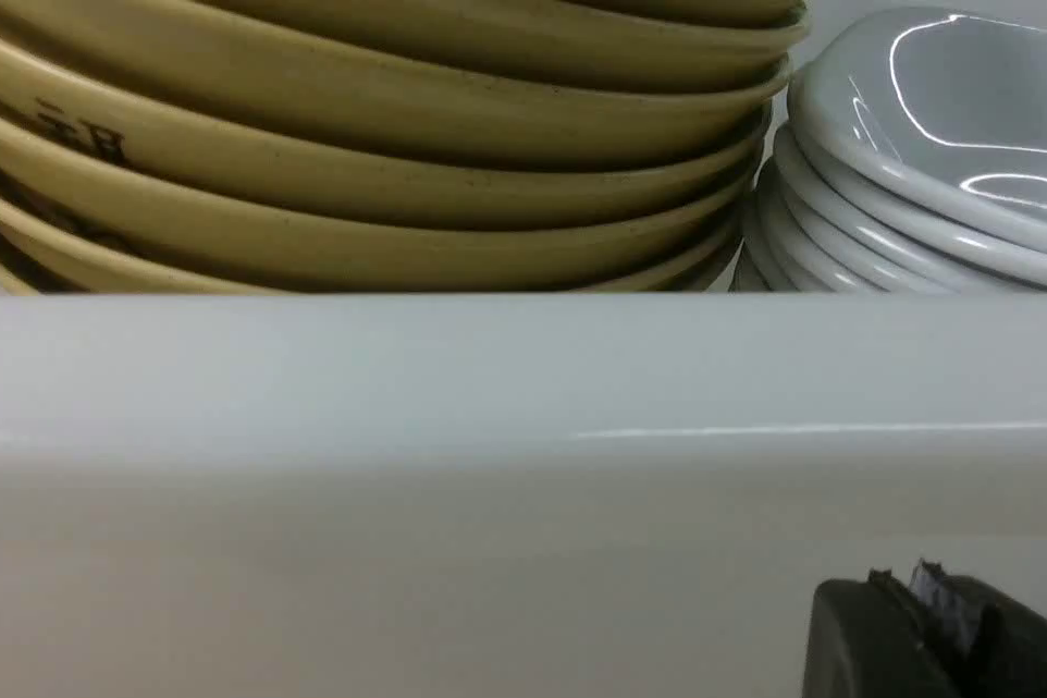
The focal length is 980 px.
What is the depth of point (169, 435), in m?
0.11
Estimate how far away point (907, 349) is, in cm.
12.6
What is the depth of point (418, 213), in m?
0.18
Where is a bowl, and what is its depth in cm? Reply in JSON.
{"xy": [305, 85], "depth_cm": 16.7}
